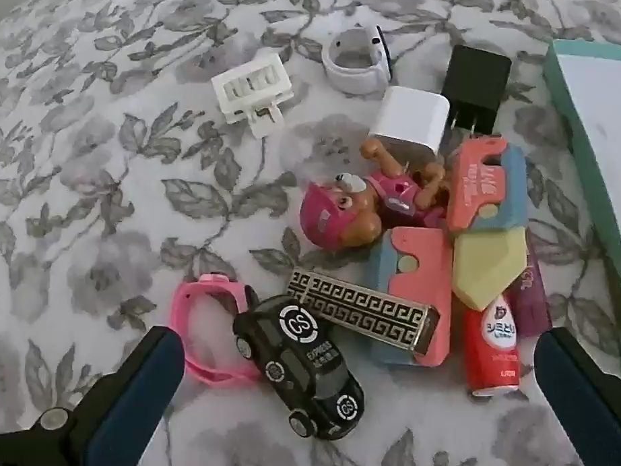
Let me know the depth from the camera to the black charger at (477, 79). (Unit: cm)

25.1 cm

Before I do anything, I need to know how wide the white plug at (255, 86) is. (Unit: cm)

5.1 cm

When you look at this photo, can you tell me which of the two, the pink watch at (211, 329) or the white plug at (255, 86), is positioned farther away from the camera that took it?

the white plug

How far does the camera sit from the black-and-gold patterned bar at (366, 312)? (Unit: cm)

17.6 cm

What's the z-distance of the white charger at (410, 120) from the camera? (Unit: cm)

23.8 cm

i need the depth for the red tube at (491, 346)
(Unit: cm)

17.6 cm

